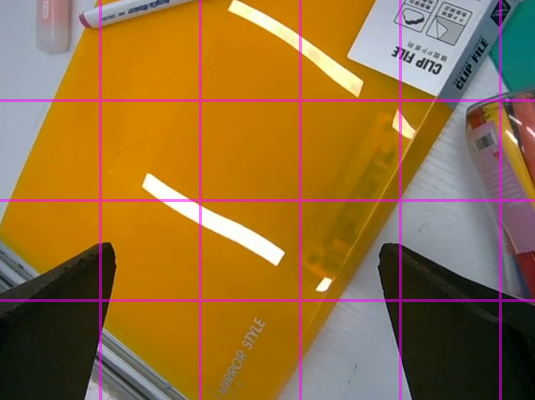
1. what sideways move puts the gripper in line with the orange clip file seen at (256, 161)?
Right 0.6 centimetres
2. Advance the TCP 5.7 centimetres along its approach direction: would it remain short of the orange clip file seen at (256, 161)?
Yes
